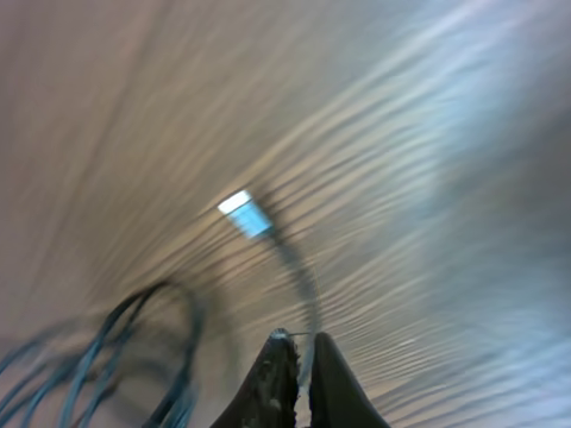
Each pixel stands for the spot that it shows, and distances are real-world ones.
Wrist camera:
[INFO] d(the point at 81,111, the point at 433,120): 26.5 centimeters.
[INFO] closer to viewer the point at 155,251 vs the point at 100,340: The point at 155,251.
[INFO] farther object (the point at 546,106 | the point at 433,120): The point at 433,120.
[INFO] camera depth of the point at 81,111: 30.9 centimeters.
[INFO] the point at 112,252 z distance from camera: 34.3 centimeters.
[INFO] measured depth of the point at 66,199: 35.4 centimeters.
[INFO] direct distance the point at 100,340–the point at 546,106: 41.8 centimeters.
